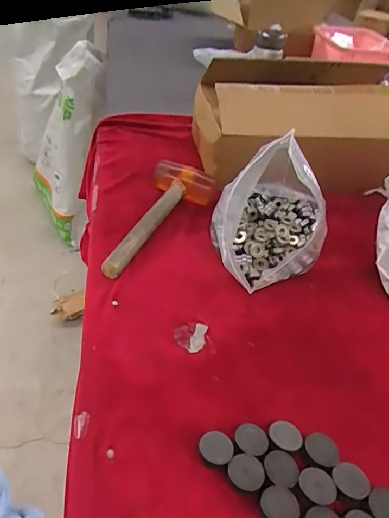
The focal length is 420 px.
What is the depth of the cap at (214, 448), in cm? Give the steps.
Endpoints: (198, 448), (234, 448)
True span: about 3.5 cm
Span in the image = 234 - 198 = 36 px
Distance = focal length * true span / span in the image = 420 * 3.5 / 36 = 40.8 cm
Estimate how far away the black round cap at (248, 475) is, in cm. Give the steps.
Endpoints: (246, 453), (246, 492)
True span: about 3.6 cm
Span in the image = 492 - 453 = 39 px
Distance = focal length * true span / span in the image = 420 * 3.6 / 39 = 38.8 cm
